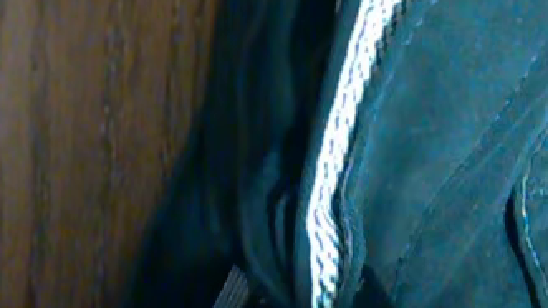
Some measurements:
Find the depth of the point at (257, 149). Give it in m.
Approximately 0.085 m.
Can you tell how far the point at (83, 32) is from the camera? Give it in m.
Approximately 0.075 m.
Tell me how far it is between the point at (368, 282) and the point at (83, 32). Give it in m.
Approximately 0.056 m.
How far into the scene is the point at (65, 234), counting from the camera? Give it in m.
Approximately 0.079 m.
What's the depth to the point at (368, 282)? Give it in m.
Approximately 0.085 m.
what depth is the point at (124, 129) at
Give it in m.
Approximately 0.083 m.
